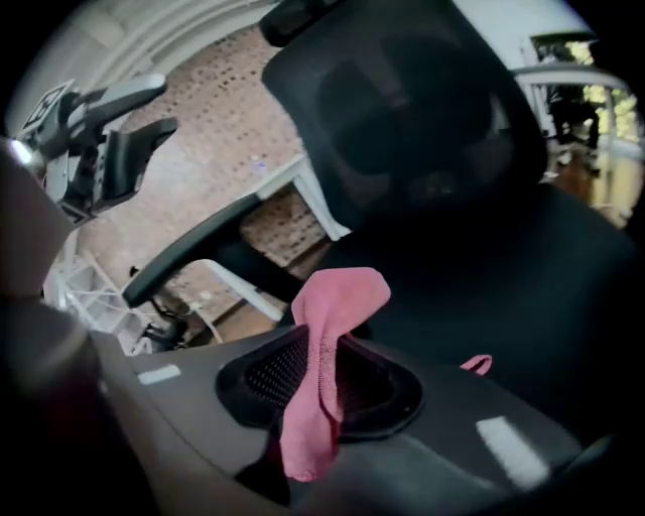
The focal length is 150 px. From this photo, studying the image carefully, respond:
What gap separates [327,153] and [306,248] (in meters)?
1.25

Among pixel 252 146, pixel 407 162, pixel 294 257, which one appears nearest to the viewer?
pixel 407 162

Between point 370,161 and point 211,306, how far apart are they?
192.9 cm

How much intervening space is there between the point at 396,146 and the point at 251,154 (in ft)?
4.20

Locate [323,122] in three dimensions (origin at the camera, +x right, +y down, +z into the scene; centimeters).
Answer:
(-0.3, -27.5, 26.1)

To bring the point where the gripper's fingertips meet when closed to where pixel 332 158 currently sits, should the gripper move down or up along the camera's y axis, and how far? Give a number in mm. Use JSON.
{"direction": "up", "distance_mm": 251}

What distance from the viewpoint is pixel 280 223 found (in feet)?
4.41

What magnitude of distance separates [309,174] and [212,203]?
3.207 feet

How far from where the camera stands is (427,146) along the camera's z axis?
0.632ft

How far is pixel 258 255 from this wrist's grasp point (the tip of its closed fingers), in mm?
183

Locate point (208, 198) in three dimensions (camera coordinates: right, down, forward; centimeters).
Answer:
(-100.6, -48.0, 108.5)

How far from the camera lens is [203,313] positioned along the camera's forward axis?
140.5cm

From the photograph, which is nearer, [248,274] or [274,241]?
[248,274]

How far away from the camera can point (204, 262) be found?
1.24 metres

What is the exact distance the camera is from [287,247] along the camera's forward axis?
57.41 inches

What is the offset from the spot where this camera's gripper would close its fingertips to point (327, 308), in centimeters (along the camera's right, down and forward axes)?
(0.9, -1.3, 0.1)

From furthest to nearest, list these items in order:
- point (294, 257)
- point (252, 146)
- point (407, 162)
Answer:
point (294, 257)
point (252, 146)
point (407, 162)

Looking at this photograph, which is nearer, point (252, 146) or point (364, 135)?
point (364, 135)

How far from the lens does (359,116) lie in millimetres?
223

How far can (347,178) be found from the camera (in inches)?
11.52

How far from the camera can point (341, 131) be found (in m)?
0.25

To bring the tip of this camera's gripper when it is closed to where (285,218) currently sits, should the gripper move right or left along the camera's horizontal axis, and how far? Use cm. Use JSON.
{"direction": "left", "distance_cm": 34.5}

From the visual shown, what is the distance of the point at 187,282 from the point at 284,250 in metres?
1.09

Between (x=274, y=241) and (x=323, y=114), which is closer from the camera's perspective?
(x=323, y=114)

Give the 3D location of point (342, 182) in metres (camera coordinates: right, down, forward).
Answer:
(0.037, -0.149, 0.303)

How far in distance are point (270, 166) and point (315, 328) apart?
1.38m

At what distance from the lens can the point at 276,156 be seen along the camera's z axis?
1.12 meters
